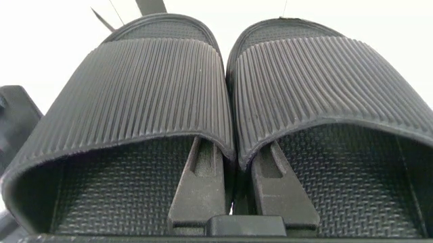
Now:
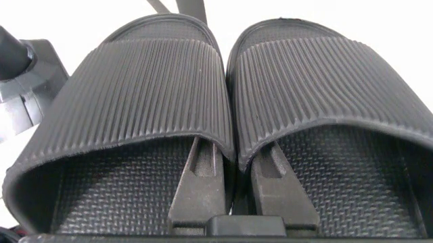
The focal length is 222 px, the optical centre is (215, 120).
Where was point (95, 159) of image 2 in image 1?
on the gripper
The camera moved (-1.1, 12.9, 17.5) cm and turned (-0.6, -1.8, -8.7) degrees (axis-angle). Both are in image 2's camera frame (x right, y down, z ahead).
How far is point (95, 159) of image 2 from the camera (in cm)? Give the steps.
Match in image 1: it moves with the camera, so can't triangulate
Depth ≈ 10.0 cm
